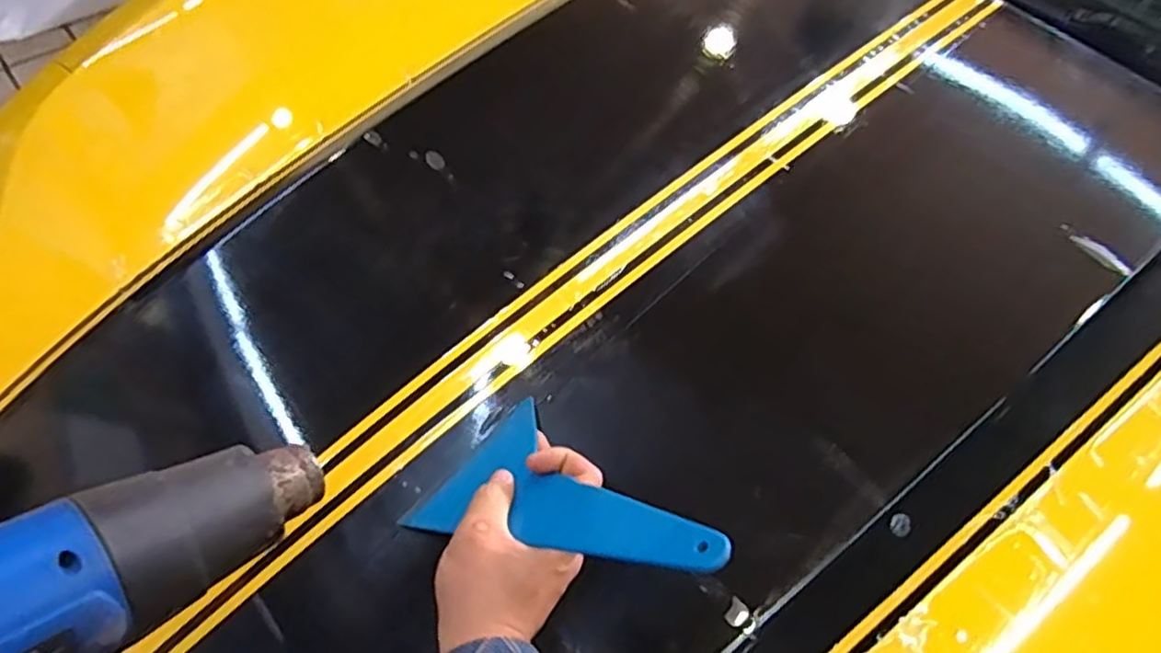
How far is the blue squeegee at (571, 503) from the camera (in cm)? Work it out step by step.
Opposite edges: (407, 511), (729, 561)
Physical size: about 21.2 cm
Apparent size = sqrt((729 - 407)^2 + (561 - 511)^2) = 326 px
Focal length: about 690 px
Distance from the camera = focal length * physical size / apparent size = 690 * 21.2 / 326 = 44.9 cm
